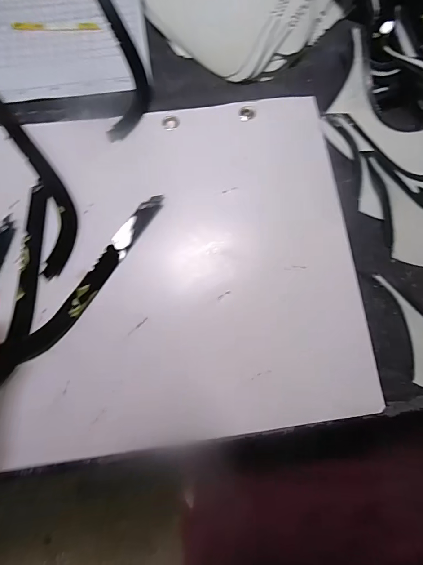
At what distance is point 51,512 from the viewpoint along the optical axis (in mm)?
972

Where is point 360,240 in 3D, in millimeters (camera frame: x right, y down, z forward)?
(141, -40, 314)

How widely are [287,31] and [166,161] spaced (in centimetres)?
19.0

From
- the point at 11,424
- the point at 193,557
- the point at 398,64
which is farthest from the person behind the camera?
the point at 193,557

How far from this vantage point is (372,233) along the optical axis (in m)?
0.316

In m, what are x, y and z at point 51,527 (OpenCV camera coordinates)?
(-0.431, 0.661, 0.965)

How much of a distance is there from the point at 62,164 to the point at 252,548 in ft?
1.429

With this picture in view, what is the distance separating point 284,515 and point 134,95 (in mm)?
485

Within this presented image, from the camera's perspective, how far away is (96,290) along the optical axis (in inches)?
12.28

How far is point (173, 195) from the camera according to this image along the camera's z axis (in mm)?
334

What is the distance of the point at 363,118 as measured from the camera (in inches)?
12.86

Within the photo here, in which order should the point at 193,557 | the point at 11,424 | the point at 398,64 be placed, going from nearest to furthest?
the point at 11,424
the point at 398,64
the point at 193,557

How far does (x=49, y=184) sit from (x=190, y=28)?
22.9 cm

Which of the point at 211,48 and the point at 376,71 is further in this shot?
the point at 211,48

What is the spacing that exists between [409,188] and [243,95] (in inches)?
7.69

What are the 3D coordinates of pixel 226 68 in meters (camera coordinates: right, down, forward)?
(0.017, -0.230, 0.361)

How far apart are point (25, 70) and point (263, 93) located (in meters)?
0.257

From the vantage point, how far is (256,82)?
0.364m

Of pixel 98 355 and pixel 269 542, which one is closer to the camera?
pixel 98 355

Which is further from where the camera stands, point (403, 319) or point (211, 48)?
point (211, 48)

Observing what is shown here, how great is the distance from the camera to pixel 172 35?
1.230 ft

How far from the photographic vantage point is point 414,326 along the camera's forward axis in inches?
11.60

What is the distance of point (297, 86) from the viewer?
1.192 feet
